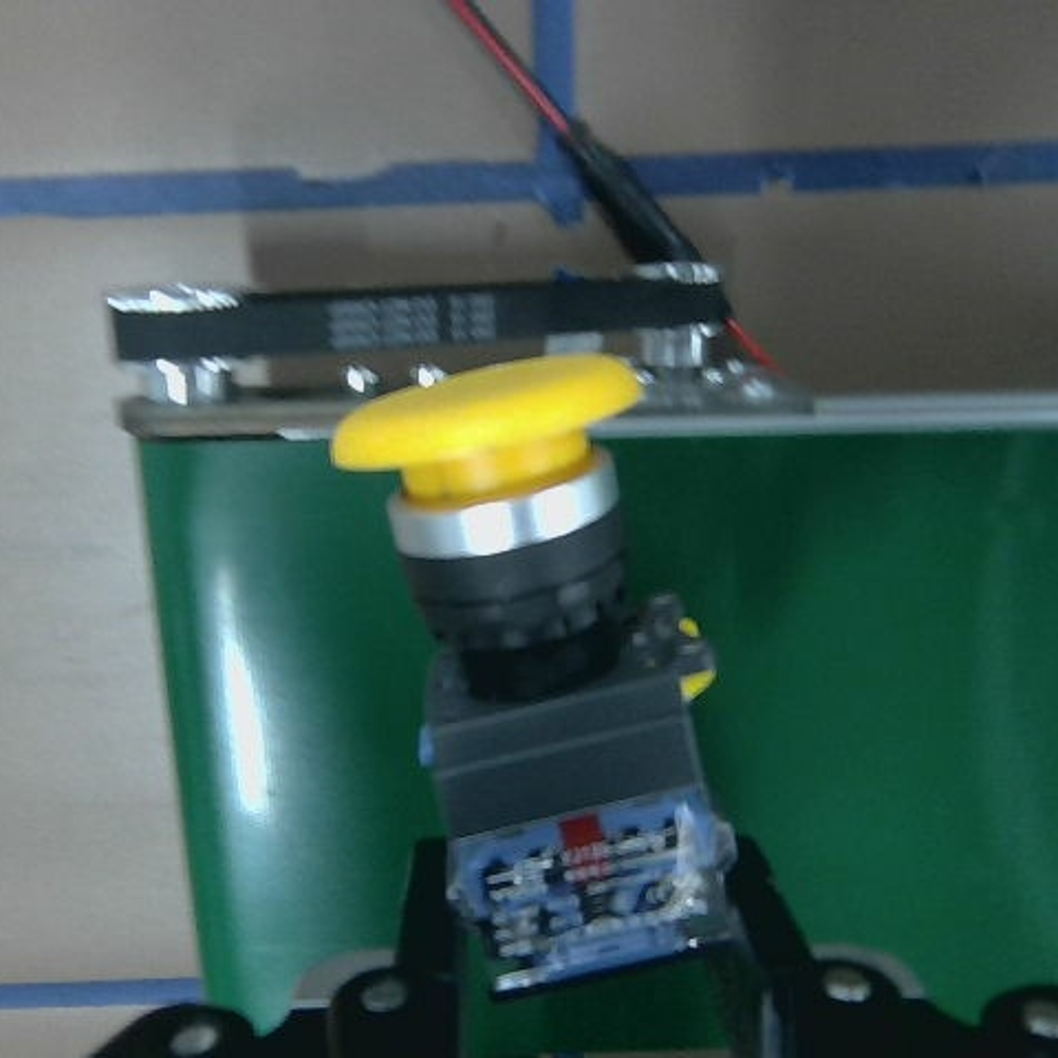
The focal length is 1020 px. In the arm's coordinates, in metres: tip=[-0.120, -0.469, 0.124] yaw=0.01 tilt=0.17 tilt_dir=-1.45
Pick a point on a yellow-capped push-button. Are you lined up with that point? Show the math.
Yellow-capped push-button: pixel (492, 430)
Where the gripper would land: (581, 899)
Gap right in the image ≈ -0.012 m
Gap up in the image ≈ 0.076 m
Image right, in the arm's axes = (cos(yaw), sin(yaw)) = (cos(0.01), sin(0.01)) = (1.000, 0.010)
Image up, in the arm's axes = (-sin(yaw), cos(yaw)) = (-0.010, 1.000)
Move = gap right × image right + gap up × image up = -0.012 × (1.000, 0.010) + 0.076 × (-0.010, 1.000) = (-0.013, 0.076) m
Target = tip + move = (-0.120, -0.469) + (-0.013, 0.076) = (-0.133, -0.393) m
Length of the move = √((-0.013)² + 0.076²) = 0.077 m
Lined up (within 0.02 m)? 0.077 ≥ 0.02, so no
